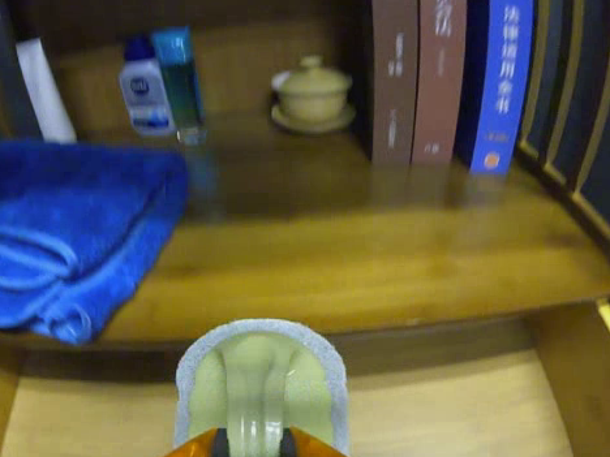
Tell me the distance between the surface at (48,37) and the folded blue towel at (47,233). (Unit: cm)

34.6

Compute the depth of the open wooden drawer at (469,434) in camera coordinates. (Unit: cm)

28.2

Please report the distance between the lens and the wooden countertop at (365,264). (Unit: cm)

27.4

